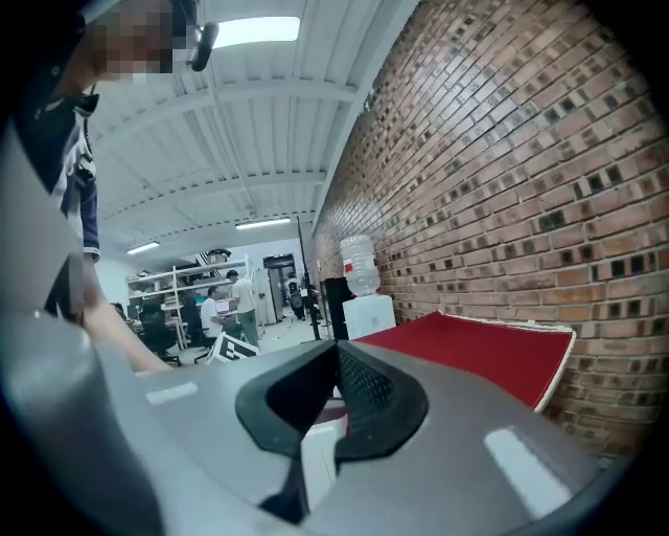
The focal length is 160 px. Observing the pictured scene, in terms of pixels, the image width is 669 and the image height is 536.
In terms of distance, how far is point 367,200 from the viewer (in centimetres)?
131.2

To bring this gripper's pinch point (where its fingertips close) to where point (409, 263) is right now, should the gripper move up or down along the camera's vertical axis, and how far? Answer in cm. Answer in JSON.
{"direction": "up", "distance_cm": 4.9}

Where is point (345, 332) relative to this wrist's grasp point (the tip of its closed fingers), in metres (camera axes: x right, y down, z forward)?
(0.079, 0.655, 1.417)

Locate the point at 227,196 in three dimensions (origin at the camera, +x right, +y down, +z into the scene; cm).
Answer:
(-206.7, -123.5, 245.5)

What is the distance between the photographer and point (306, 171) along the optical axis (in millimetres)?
2434

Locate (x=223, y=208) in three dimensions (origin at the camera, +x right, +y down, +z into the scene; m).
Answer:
(-2.418, -1.129, 2.787)

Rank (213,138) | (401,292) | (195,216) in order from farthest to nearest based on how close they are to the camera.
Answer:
1. (195,216)
2. (213,138)
3. (401,292)

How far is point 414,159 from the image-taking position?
0.74 m

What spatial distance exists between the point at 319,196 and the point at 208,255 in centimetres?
285.9

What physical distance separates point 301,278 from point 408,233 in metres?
3.43

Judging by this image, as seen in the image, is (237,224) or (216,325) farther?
(237,224)

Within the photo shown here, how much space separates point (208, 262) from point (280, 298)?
2500 millimetres

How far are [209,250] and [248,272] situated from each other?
1.44m

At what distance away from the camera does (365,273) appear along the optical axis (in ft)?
3.49

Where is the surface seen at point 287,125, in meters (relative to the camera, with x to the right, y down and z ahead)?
(-0.599, -1.632, 1.474)

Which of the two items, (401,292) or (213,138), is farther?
(213,138)

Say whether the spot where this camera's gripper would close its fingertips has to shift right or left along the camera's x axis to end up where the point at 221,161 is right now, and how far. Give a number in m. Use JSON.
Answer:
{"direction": "left", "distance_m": 1.630}

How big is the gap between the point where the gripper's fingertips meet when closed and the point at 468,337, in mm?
543

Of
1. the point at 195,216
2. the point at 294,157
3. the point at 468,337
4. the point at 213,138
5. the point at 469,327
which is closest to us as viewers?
the point at 468,337

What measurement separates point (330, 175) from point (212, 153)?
5.456 feet

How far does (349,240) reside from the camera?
110.3cm

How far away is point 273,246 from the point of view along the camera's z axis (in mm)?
4564

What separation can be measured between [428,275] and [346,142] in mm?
1572

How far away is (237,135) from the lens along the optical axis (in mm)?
1393

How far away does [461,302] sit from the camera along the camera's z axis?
628 mm

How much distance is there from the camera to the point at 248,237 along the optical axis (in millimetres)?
3736

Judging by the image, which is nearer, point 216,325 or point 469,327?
point 469,327
